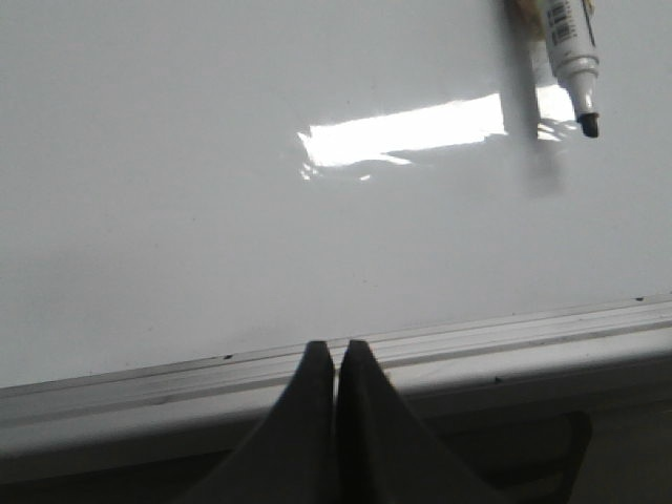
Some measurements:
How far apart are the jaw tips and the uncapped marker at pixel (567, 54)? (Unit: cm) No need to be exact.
Around 18 cm, I'd say.
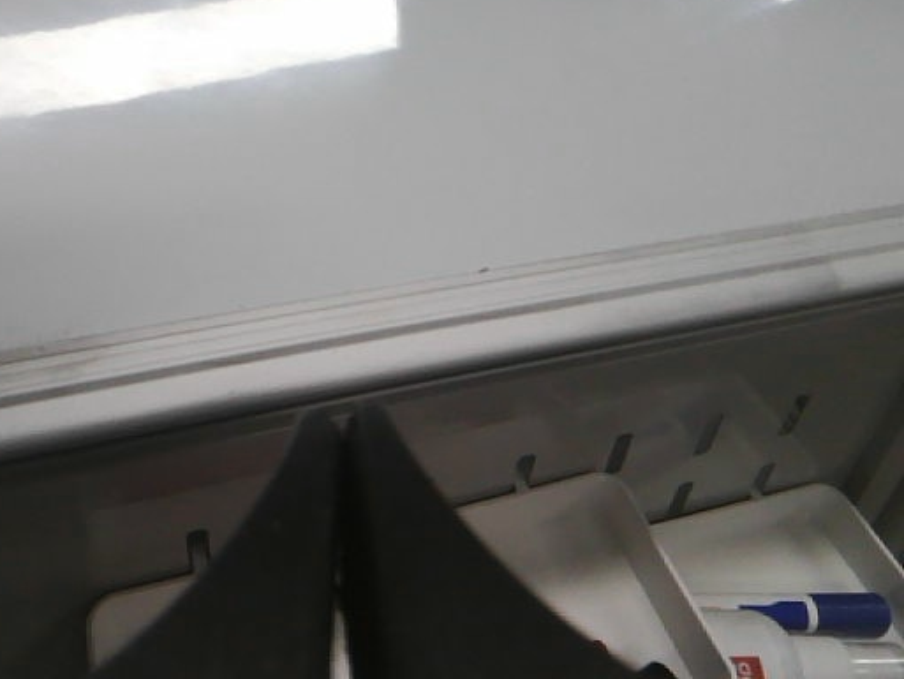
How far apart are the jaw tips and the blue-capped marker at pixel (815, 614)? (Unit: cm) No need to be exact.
Around 33 cm, I'd say.
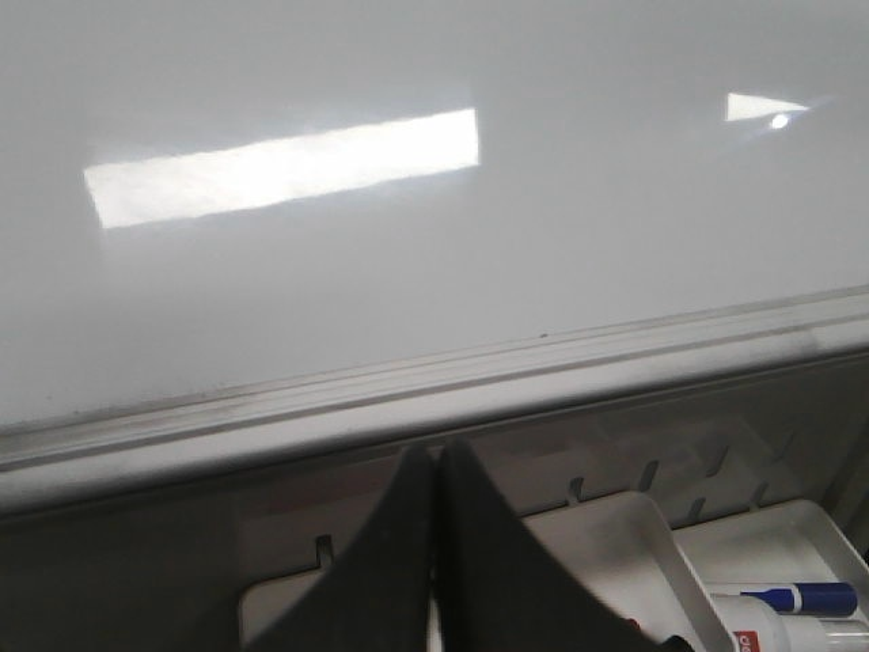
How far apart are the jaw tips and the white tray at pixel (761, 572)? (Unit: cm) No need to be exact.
Around 34 cm, I'd say.
